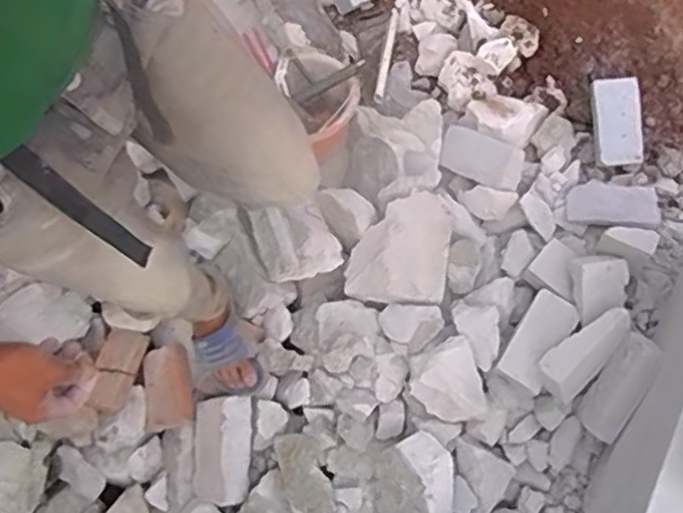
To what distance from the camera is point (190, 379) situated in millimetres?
1446

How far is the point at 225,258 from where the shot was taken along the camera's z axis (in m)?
1.492

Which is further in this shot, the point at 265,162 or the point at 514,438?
the point at 514,438

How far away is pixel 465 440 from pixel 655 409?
1.236ft

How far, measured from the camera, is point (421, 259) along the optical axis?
4.627ft

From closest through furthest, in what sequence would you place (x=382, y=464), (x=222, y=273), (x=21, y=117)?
(x=21, y=117) < (x=382, y=464) < (x=222, y=273)

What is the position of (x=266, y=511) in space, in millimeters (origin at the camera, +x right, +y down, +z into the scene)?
(-138, 487, 1337)

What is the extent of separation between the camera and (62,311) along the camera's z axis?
1.497m

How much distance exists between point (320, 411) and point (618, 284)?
64.8 cm

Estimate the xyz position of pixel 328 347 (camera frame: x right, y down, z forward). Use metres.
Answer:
(-0.021, 0.186, 1.411)

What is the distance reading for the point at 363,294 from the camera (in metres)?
1.435

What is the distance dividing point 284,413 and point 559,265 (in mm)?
638

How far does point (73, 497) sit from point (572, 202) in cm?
121.5

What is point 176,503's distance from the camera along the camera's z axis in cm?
138.4

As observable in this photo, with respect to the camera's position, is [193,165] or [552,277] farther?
[552,277]

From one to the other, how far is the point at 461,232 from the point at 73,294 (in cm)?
84.5

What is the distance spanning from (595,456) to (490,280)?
407mm

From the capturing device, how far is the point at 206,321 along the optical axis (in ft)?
4.470

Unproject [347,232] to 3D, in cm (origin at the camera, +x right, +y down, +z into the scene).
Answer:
(1.8, -5.2, 150.0)

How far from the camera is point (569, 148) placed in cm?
162.4

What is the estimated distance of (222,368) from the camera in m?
1.398

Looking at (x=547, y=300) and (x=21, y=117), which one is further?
(x=547, y=300)

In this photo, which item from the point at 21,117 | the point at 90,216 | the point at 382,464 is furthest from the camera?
the point at 382,464
